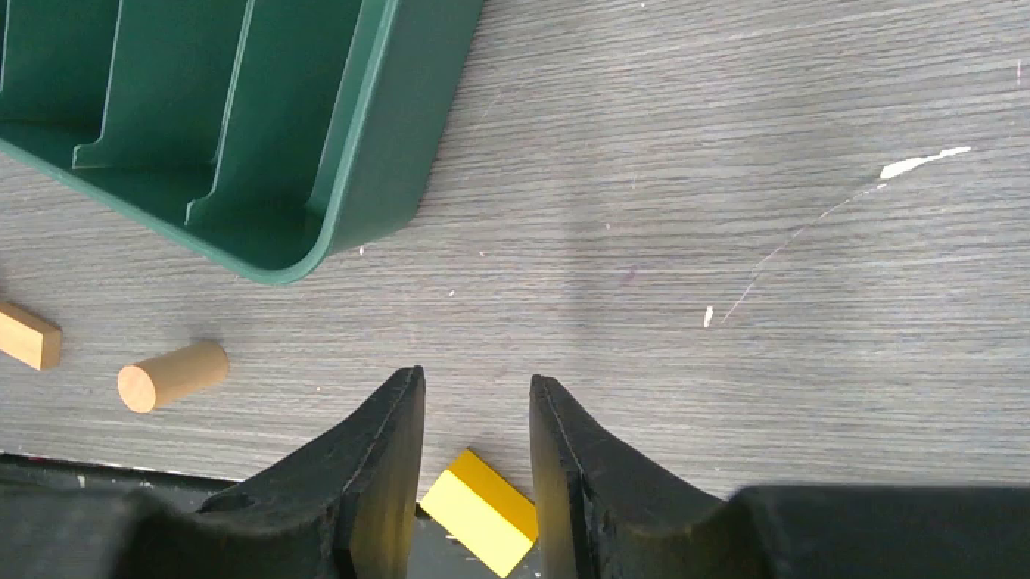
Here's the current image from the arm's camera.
Prompt: Which side of the photo, bottom or top, should a crop start from so that the wooden cylinder seen at (171, 374) disappears before the small yellow block seen at (479, 507)?
1: top
2: bottom
Response: 1

Prompt: Is the left half of the image free of the wooden cylinder seen at (171, 374)?
1: no
2: yes
Response: 1

Prompt: Which direction, as seen by the camera, would carry the small yellow block seen at (479, 507) away from the wooden cylinder seen at (171, 374) rather than toward it: right or left?
1: right
2: left
Response: 1

Prompt: Which side of the photo, top or bottom, should a crop start from so that the small yellow block seen at (479, 507) disappears before the wooden cylinder seen at (171, 374)?
1: bottom
2: top
Response: 1

